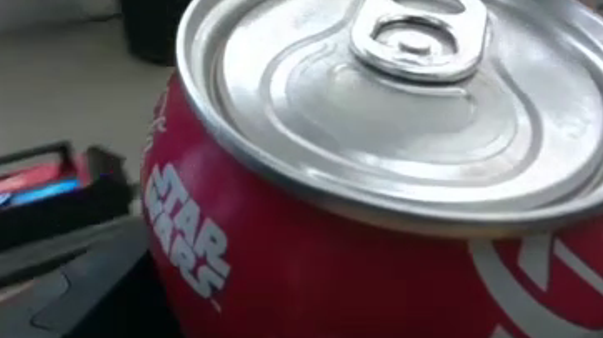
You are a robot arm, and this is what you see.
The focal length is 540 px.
Question: For the spot at pixel (39, 139) and the spot at pixel (435, 164), whose distance to the camera is larger?
(A) the spot at pixel (435, 164)
(B) the spot at pixel (39, 139)
Answer: (B) the spot at pixel (39, 139)

Question: For the spot at pixel (289, 24) and the spot at pixel (557, 217), whose distance to the camera is larger?
(A) the spot at pixel (557, 217)
(B) the spot at pixel (289, 24)
Answer: (B) the spot at pixel (289, 24)

Question: For the spot at pixel (210, 337) and the spot at pixel (2, 137), whose distance to the camera is larger?
(A) the spot at pixel (210, 337)
(B) the spot at pixel (2, 137)
Answer: (B) the spot at pixel (2, 137)

Question: Could you estimate how far the spot at pixel (305, 34) is from the camera?
(A) 4.5cm
(B) 1.5cm
(C) 2.6cm
(D) 7.8cm
Answer: (D) 7.8cm

